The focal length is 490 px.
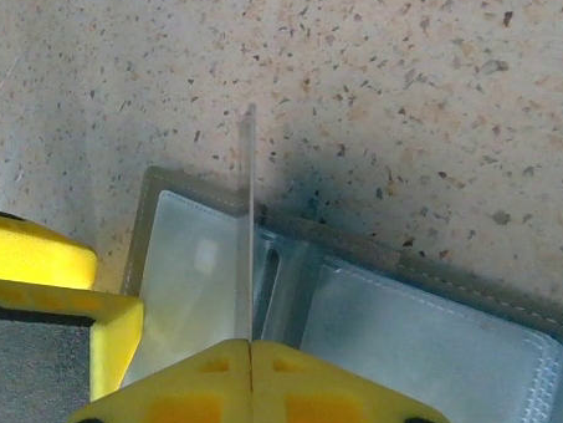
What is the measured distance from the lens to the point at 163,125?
0.611ft

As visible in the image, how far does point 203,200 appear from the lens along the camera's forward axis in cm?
17.2

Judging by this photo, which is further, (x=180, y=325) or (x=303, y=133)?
(x=180, y=325)

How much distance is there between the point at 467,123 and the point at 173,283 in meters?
0.110

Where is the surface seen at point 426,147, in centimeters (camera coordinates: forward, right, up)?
(12.9, 3.8, 1.7)

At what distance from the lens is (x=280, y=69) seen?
15.6 centimetres

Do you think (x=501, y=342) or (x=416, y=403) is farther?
(x=501, y=342)

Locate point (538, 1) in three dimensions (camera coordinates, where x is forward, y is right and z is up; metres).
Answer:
(0.116, 0.060, 0.049)

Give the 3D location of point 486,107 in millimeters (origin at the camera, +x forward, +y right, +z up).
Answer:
(121, 50, 25)

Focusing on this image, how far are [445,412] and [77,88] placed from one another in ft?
0.655

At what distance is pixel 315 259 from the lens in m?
0.145

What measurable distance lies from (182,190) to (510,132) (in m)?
0.109

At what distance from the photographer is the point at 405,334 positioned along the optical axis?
0.129 meters

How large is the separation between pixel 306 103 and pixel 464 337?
78 millimetres

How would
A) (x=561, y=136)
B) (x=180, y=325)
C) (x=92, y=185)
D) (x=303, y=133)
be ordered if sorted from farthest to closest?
(x=92, y=185)
(x=180, y=325)
(x=303, y=133)
(x=561, y=136)

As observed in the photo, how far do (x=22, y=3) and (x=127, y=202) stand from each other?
0.515 ft

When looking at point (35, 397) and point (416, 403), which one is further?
point (35, 397)

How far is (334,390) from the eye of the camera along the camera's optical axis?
0.239 ft

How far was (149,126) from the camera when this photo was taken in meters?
0.191

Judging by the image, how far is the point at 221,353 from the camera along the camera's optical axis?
84 mm

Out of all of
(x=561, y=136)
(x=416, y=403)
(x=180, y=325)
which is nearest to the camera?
(x=416, y=403)

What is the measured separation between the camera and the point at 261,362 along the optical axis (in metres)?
0.081

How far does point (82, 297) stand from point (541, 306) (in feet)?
0.408
